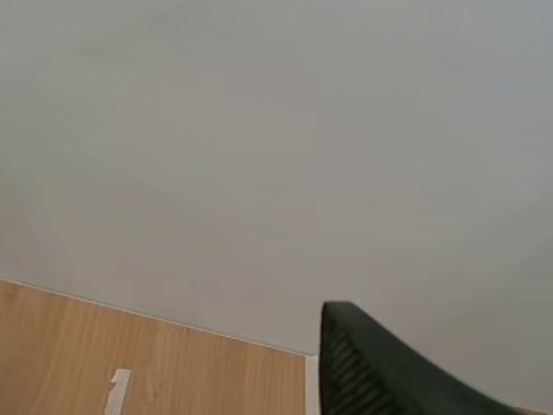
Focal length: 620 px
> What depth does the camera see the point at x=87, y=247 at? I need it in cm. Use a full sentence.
The camera is separated from the point at x=87, y=247 by 49.5 cm.
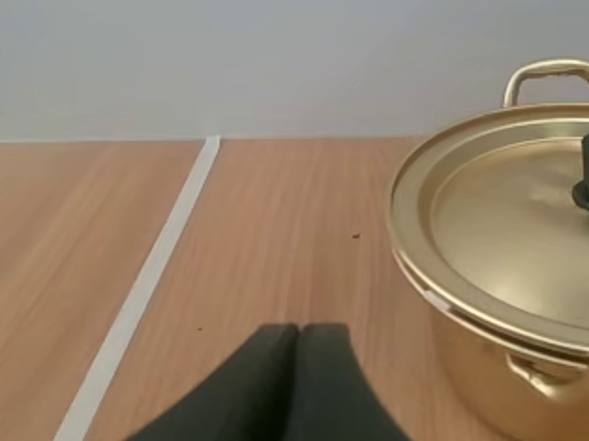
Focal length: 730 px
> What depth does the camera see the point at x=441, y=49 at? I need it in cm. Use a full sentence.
The camera is separated from the point at x=441, y=49 by 44.9 cm.
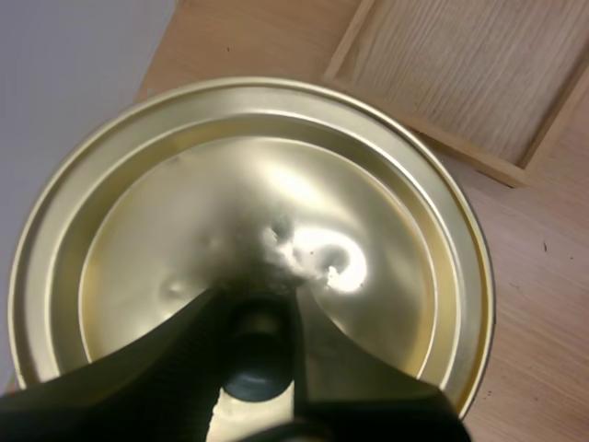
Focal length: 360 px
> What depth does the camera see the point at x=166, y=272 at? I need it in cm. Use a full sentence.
The camera is separated from the point at x=166, y=272 by 13.5 cm.
